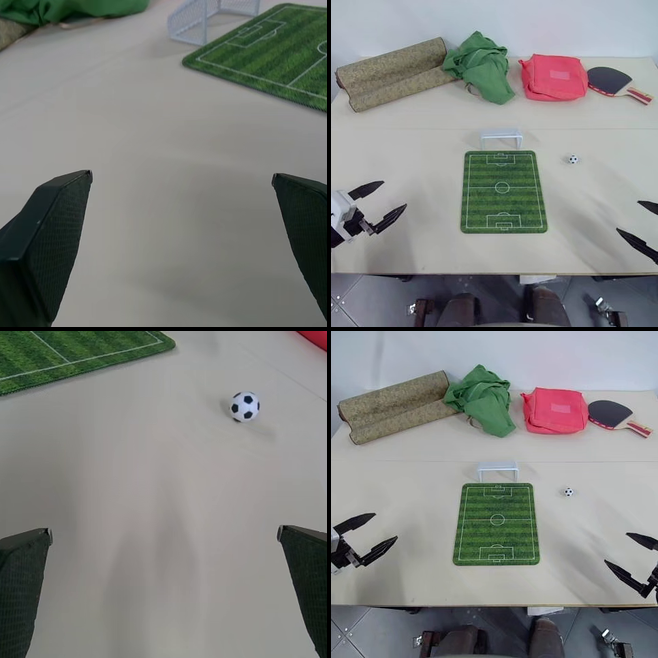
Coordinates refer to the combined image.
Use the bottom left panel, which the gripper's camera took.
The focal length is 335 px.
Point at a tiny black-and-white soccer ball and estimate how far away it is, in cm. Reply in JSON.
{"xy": [245, 406], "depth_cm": 26.3}
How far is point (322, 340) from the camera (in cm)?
44.1
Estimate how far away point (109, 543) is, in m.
0.173
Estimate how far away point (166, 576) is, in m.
0.169
